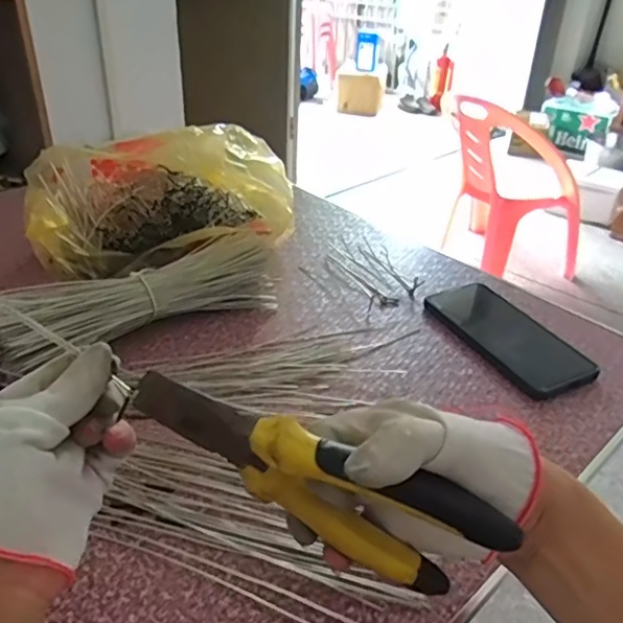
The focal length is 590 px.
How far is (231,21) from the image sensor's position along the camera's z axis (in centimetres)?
205.9

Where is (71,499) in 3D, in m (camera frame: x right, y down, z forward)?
(-0.116, 0.091, 0.286)

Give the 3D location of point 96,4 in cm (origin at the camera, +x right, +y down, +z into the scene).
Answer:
(-50.0, -71.4, 137.7)

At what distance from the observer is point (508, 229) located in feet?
6.209

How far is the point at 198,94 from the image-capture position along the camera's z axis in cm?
227.6

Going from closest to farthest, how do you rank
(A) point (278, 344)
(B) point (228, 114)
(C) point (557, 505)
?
(C) point (557, 505) → (A) point (278, 344) → (B) point (228, 114)

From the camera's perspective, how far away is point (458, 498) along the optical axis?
0.892 feet

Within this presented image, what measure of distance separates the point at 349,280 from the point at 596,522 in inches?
15.23

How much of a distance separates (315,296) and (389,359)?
12.5 cm

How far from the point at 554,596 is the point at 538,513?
5.0 cm

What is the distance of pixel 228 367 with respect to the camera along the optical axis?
0.512 m

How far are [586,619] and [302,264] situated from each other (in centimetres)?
45.3

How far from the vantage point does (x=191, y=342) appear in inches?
21.40

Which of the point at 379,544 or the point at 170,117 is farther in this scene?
the point at 170,117

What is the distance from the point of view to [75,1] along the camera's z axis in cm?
134.8

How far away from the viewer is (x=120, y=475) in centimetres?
40.9

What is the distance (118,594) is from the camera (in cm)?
33.9

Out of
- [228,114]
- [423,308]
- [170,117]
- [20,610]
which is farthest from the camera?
[228,114]

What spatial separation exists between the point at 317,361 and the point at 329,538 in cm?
21.8

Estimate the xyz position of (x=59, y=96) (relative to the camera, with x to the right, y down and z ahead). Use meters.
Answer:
(-0.598, -0.509, 1.401)

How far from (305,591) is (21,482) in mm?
176

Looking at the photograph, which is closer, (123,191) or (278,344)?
(278,344)

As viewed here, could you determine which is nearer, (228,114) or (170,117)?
(170,117)
